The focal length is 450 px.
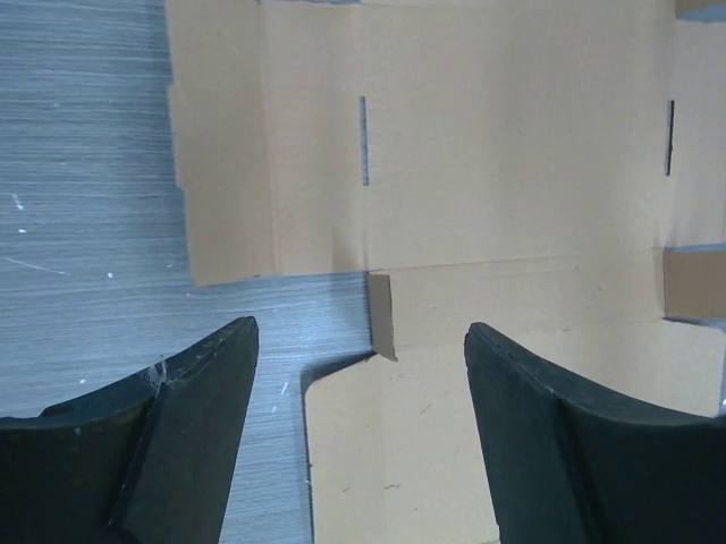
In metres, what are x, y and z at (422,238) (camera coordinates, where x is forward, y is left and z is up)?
(0.324, -0.043, 0.026)

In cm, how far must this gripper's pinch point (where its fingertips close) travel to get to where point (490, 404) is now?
5.0

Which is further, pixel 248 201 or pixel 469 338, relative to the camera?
pixel 248 201

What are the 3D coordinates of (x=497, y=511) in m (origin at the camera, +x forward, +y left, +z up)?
(0.115, -0.035, -0.062)

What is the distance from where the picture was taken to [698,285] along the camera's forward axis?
13.99 inches

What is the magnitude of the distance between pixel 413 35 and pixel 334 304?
194 mm

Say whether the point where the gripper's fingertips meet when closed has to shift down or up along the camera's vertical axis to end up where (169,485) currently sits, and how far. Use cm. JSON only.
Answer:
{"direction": "down", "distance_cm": 2.4}

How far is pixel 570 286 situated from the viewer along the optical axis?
1.168ft

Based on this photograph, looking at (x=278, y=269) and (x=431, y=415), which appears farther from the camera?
(x=431, y=415)

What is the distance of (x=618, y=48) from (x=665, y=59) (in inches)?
1.73

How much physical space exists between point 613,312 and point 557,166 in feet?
0.43

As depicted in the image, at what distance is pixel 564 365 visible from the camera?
14.37 inches

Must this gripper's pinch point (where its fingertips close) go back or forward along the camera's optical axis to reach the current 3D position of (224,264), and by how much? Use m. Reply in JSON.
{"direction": "forward", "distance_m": 0.148}

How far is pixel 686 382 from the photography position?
0.40 meters

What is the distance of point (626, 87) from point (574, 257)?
0.14 metres

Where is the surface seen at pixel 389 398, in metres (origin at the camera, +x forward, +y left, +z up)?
(0.335, -0.020, -0.094)

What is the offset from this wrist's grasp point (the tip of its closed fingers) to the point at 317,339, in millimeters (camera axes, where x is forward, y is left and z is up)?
(169, 31, -30)

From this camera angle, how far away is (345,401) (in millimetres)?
328

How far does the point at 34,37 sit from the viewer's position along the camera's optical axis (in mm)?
258

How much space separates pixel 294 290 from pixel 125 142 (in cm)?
14.2

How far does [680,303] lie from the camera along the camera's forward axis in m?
0.37

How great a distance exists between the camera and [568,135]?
33.9 centimetres

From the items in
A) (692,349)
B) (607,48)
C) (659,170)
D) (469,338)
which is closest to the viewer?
(469,338)

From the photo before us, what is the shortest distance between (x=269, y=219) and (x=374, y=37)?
142mm

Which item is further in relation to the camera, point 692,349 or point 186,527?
point 692,349

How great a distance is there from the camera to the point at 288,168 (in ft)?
0.98

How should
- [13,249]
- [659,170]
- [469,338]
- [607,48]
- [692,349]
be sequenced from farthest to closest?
[692,349] > [659,170] > [607,48] > [13,249] > [469,338]
